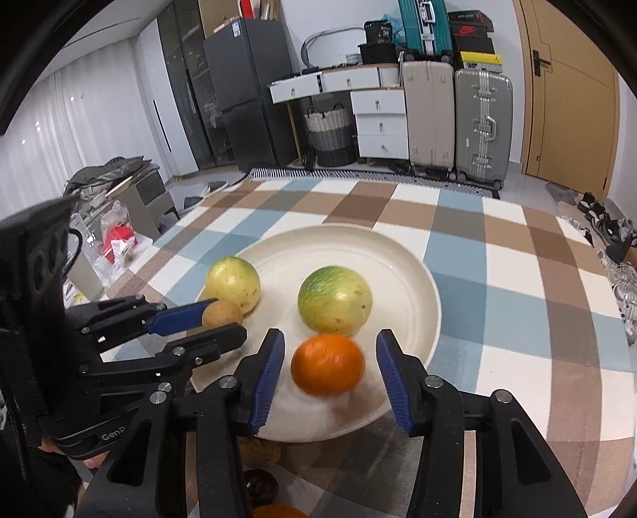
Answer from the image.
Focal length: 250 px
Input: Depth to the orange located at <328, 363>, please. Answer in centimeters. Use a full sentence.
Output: The estimated depth of the orange located at <328, 363> from the camera is 11.8 cm.
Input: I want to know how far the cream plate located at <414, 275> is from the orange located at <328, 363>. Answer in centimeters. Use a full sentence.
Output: The distance from the cream plate located at <414, 275> to the orange located at <328, 363> is 10.4 cm.
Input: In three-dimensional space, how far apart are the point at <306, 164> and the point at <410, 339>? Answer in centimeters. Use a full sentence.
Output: The actual distance between the point at <306, 164> and the point at <410, 339> is close to 191.5 cm.
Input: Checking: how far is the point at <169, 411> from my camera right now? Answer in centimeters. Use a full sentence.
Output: Seen from the camera, the point at <169, 411> lies at a depth of 5.7 cm.
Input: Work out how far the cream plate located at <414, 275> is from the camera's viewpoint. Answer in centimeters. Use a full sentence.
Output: Looking through the camera, the cream plate located at <414, 275> is about 18.4 cm away.
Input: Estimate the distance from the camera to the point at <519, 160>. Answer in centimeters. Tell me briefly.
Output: The depth of the point at <519, 160> is 131.6 cm.
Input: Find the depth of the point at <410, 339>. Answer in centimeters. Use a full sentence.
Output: Along the camera's viewing axis, the point at <410, 339> is 15.7 cm out.
